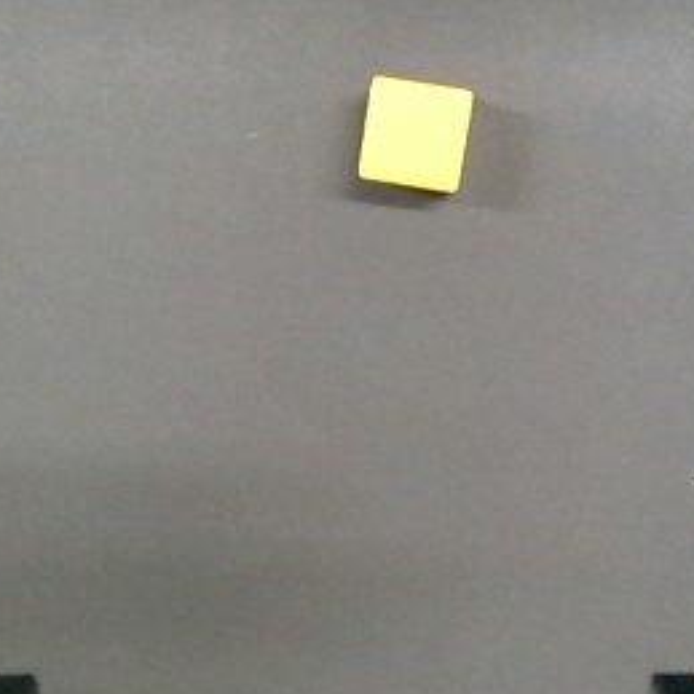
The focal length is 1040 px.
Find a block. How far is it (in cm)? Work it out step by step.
Pixel: (419, 124)
Edge pixels: (406, 187), (424, 84)
Size in pixels = √((424 − 406)² + (187 − 84)²) = 105 px
Actual size ≈ 5.0 cm
Distance = focal length × actual size ÷ size in pixels = 1040 × 5.0 ÷ 105 = 49.5 cm
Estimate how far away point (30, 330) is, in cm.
58.9
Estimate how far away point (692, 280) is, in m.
0.557
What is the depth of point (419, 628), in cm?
60.0
